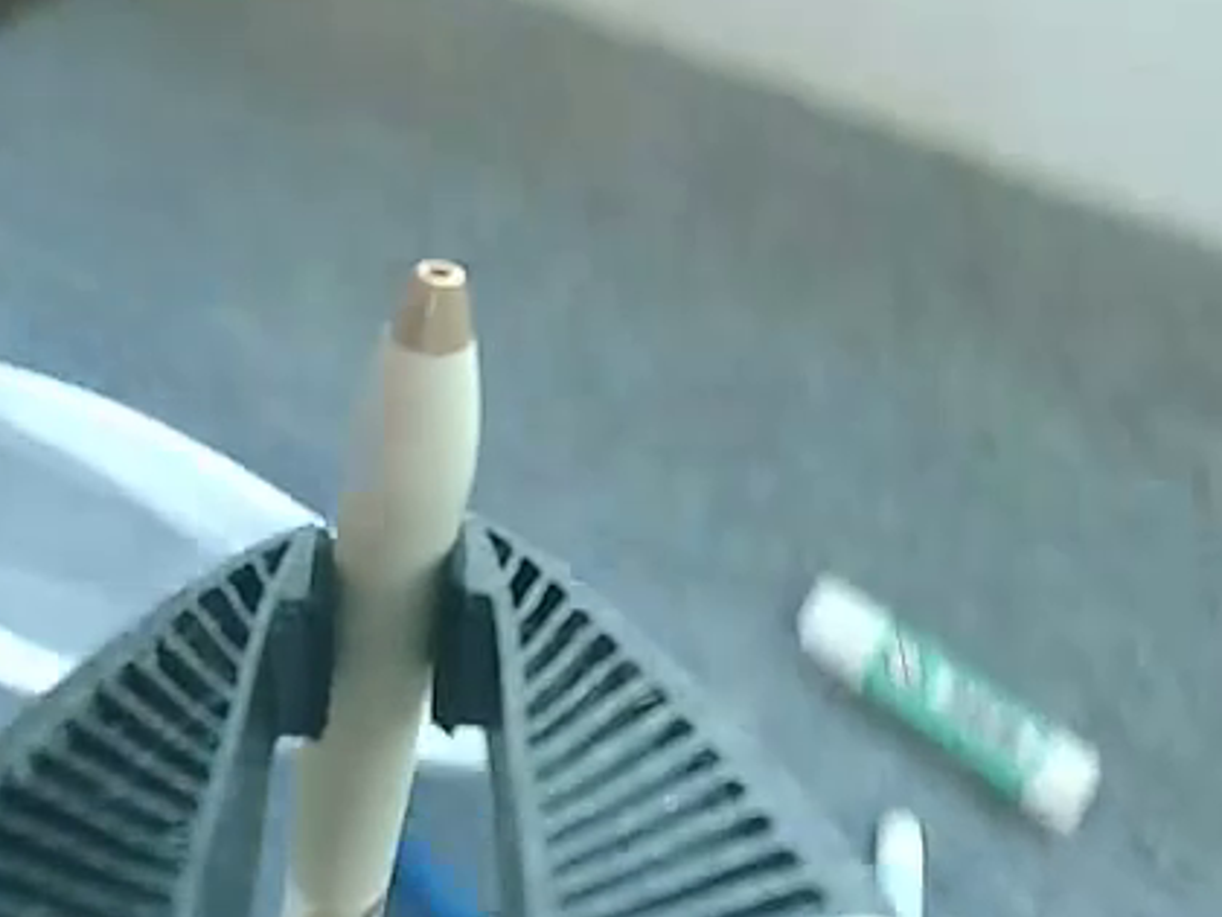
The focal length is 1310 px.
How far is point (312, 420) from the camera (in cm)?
47.2
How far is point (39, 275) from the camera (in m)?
0.554
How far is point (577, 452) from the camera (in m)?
0.448
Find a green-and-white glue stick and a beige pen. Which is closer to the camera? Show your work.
Green-and-white glue stick: pixel (1016, 749), depth ≈ 33.9 cm
Beige pen: pixel (420, 420), depth ≈ 11.7 cm
Compare the depths: 11.7 < 33.9
Answer: beige pen
